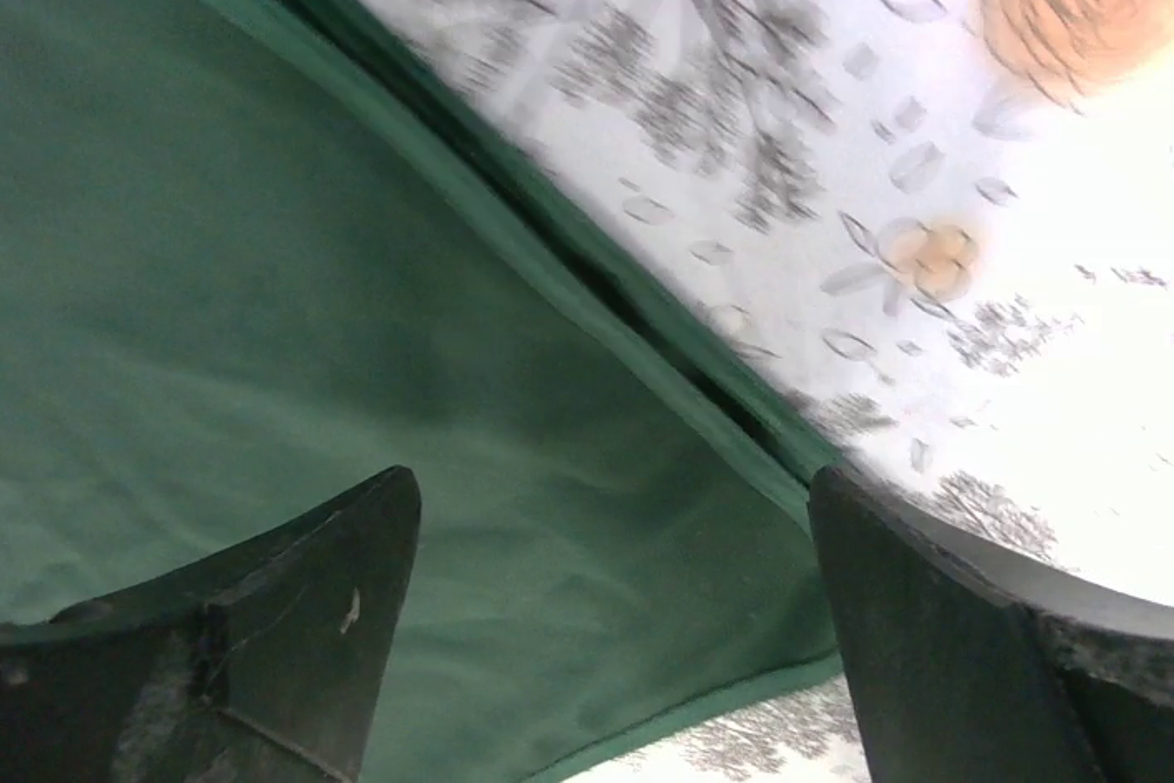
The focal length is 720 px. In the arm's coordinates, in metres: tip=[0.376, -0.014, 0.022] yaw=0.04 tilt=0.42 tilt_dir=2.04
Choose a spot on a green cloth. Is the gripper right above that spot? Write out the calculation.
Green cloth: pixel (226, 317)
Going straight down, the gripper lands at: (628, 434)
Error right in the picture ≈ -0.096 m
Error up in the picture ≈ 0.023 m
Picture right, in the arm's axes = (cos(yaw), sin(yaw)) = (cos(0.04), sin(0.04)) = (0.999, 0.040)
Picture up, in the arm's axes = (-sin(yaw), cos(yaw)) = (-0.040, 0.999)
Move = error right × picture right + error up × picture up = -0.096 × (0.999, 0.040) + 0.023 × (-0.040, 0.999) = (-0.097, 0.019) m
New position = tip + move = (0.376, -0.014) + (-0.097, 0.019) = (0.279, 0.005) m
Distance to move = √((-0.097)² + 0.019²) = 0.099 m
Lined up (within 0.02 m)? 0.099 ≥ 0.02, so no
